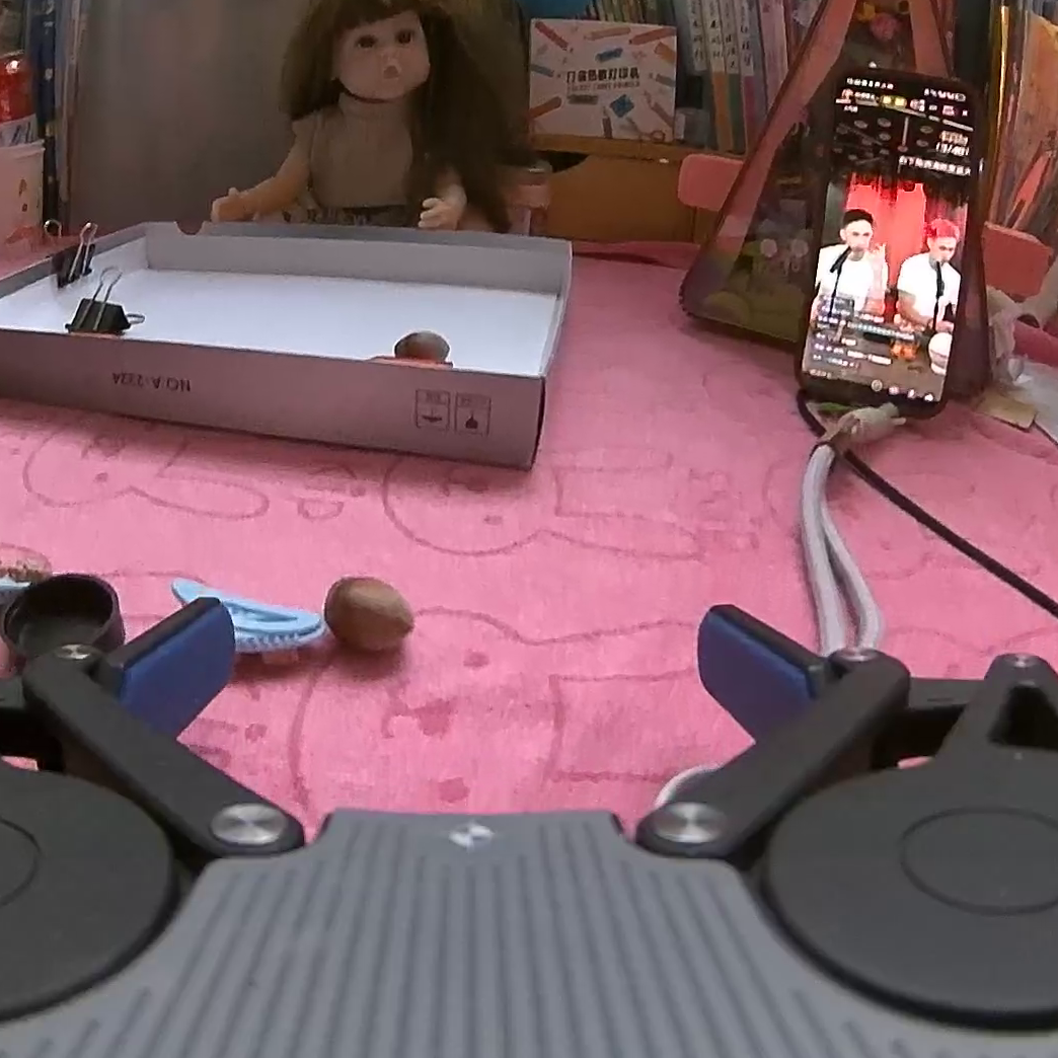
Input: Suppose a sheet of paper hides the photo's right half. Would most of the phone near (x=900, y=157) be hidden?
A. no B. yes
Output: B
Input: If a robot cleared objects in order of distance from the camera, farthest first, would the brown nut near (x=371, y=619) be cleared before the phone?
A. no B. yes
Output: A
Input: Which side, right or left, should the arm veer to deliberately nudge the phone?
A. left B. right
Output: B
